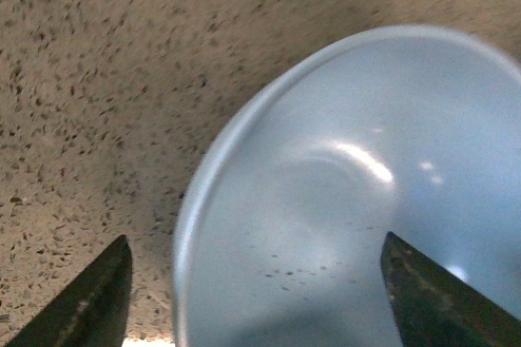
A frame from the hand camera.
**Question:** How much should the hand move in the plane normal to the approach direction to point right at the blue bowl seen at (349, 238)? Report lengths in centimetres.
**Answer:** right by 4.5 cm, down by 4.0 cm

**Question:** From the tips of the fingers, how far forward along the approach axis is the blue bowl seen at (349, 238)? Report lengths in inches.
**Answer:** 2.0 in

